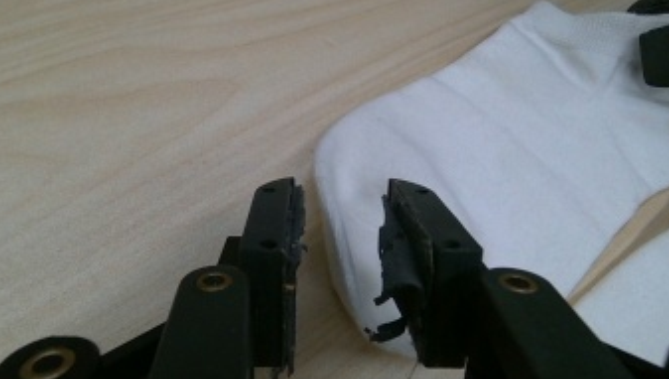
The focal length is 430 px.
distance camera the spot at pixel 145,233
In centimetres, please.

The spot at pixel 145,233 sits about 10.9 cm away.

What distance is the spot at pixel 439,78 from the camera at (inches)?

I'd estimate 6.4 in.

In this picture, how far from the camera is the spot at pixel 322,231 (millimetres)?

Close to 110 mm.

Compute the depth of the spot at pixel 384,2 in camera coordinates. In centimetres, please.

Depth: 17.6 cm.

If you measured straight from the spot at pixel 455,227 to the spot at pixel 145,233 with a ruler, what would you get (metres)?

Straight line: 0.077 m.

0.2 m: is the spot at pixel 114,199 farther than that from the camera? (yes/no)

no

